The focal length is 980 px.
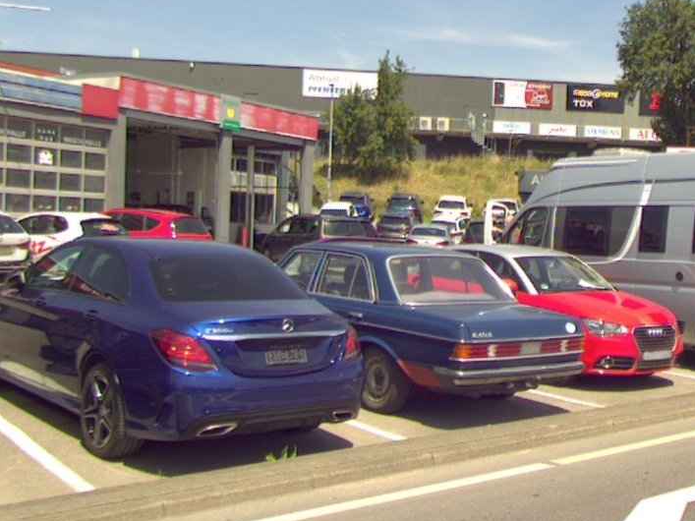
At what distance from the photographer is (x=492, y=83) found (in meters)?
79.1

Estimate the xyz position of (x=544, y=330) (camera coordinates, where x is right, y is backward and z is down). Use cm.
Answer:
(170, -833, 58)

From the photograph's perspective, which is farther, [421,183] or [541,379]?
[421,183]

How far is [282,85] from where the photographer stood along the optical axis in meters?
78.5

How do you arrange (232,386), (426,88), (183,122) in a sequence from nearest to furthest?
(232,386) → (183,122) → (426,88)

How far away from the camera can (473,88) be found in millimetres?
79077

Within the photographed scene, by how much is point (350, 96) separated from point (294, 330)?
62231mm

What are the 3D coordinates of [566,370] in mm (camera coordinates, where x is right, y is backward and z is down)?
(1959, -8567, 933)

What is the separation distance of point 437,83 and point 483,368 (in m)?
72.8

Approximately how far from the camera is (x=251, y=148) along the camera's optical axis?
3569 centimetres

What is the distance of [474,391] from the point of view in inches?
324

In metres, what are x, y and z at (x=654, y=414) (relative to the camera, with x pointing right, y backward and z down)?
(2.63, -8.20, 1.27)

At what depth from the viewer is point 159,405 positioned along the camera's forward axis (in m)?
6.34

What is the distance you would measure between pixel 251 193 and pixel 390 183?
2677 cm

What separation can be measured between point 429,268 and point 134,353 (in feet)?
14.5

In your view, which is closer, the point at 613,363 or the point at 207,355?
the point at 207,355

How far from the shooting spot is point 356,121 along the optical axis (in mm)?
67491

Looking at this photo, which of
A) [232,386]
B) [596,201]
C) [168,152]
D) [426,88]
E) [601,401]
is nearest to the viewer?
[232,386]

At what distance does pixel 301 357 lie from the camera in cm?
669

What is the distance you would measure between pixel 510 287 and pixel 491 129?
7151 cm

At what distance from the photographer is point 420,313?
824cm

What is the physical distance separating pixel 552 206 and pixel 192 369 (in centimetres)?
845

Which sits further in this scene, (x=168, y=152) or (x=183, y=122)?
(x=168, y=152)
